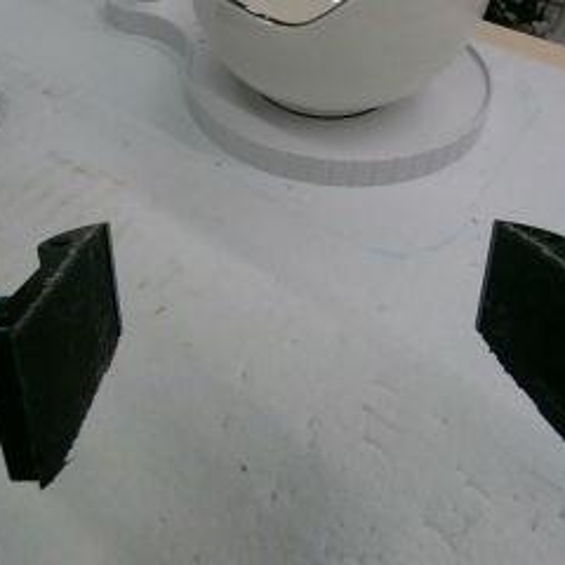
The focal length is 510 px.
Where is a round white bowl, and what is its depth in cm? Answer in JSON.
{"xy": [337, 55], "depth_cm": 20.1}
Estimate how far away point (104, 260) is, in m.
0.108
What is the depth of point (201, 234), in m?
0.223
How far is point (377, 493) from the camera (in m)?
0.157
